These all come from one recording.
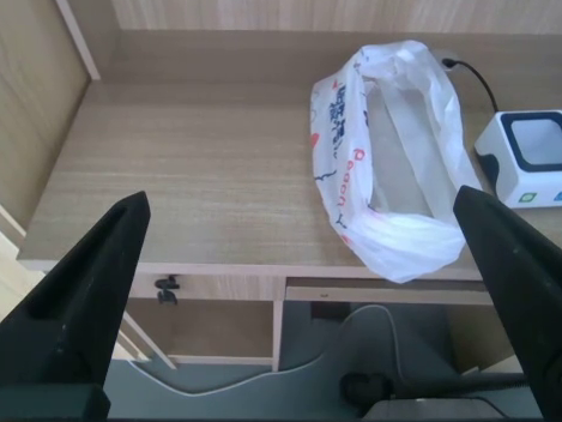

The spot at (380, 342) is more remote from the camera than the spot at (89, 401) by 1.017 m.
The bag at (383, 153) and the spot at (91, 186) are 0.383 m apart.
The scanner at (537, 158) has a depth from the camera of 0.479 m.
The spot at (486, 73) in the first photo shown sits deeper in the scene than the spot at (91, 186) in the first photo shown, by 0.163 m.
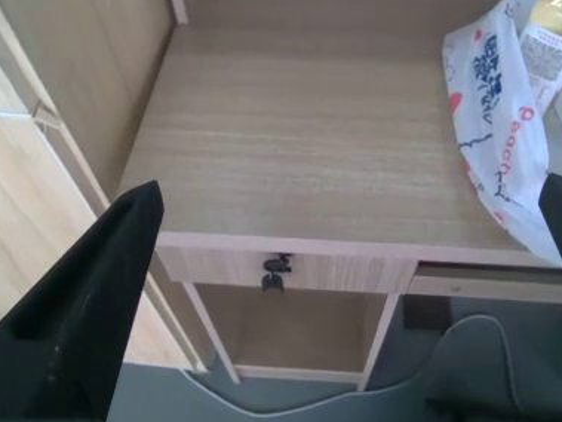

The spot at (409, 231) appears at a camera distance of 0.464 m.
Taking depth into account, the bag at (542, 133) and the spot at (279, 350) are 0.718 m apart.
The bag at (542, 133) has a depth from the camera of 0.396 m.
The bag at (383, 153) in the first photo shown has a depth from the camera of 0.546 m.
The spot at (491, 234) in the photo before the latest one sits 0.110 m from the camera.
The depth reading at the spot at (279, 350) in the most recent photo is 0.989 m.
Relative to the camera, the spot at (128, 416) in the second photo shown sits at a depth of 1.039 m.
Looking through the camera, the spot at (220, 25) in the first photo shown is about 0.689 m away.
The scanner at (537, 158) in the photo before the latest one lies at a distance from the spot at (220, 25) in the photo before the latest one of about 0.521 m.
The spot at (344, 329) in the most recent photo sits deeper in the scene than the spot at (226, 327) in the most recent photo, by 0.139 m.
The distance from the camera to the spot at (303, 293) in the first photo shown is 0.551 m.
